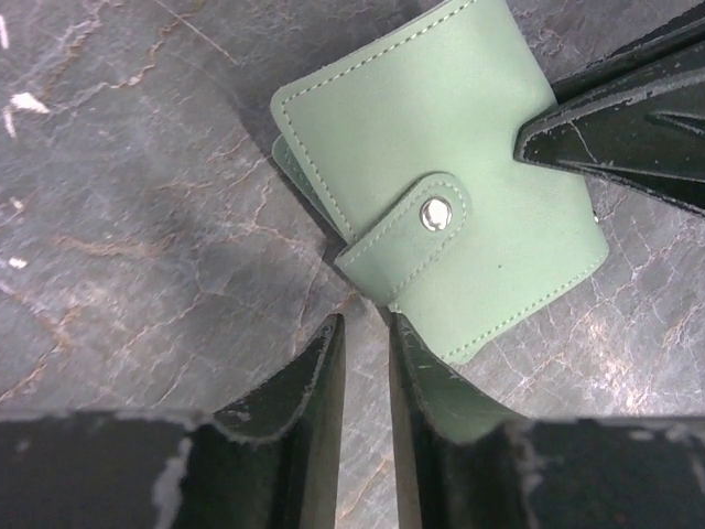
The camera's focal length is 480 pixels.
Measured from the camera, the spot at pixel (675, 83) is 4.4 in away.
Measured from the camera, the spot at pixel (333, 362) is 4.1 in away.
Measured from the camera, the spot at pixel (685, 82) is 4.3 in away.
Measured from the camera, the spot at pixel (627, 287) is 7.8 in away.
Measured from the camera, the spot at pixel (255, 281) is 5.9 in away.
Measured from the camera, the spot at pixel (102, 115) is 5.2 in away.
